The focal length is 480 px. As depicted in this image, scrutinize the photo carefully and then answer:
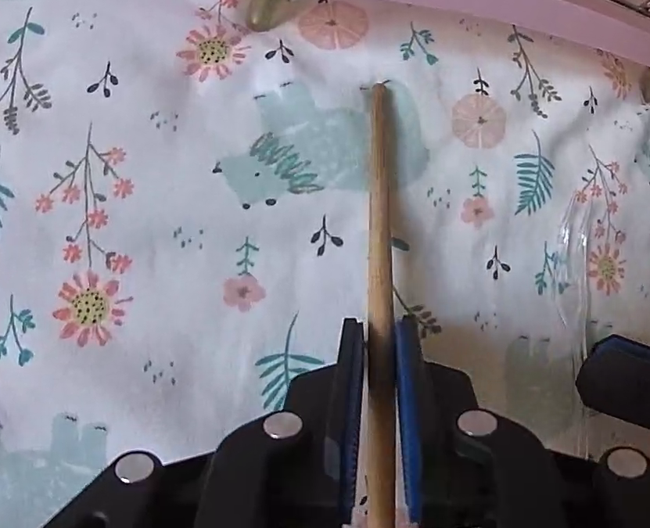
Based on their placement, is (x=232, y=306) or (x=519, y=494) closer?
(x=519, y=494)

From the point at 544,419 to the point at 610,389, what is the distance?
0.028m

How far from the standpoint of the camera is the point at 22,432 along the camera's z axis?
108 millimetres

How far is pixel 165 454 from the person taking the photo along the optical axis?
0.385ft

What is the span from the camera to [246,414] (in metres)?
0.126

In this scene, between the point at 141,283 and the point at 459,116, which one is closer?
the point at 141,283

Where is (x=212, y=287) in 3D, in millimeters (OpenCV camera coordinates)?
(-31, 7, 131)

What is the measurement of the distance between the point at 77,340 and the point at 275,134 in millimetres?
82

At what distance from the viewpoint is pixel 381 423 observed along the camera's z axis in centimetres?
12.1

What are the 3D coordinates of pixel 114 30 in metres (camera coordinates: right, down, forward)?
(-0.069, -0.071, 0.130)

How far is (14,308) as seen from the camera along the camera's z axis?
4.52 inches

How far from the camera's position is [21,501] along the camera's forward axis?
0.341 ft

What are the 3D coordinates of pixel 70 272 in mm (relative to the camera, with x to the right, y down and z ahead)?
(-71, 4, 121)

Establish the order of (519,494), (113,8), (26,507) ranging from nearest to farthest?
1. (519,494)
2. (26,507)
3. (113,8)

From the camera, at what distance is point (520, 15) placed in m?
0.137

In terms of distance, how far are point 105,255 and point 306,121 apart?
7.0 centimetres

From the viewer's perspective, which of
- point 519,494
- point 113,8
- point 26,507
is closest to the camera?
point 519,494

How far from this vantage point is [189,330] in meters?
0.127

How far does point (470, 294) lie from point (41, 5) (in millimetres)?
172

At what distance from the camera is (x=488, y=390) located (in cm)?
14.4

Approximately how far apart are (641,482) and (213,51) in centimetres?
15.5

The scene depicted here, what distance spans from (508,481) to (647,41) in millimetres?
179
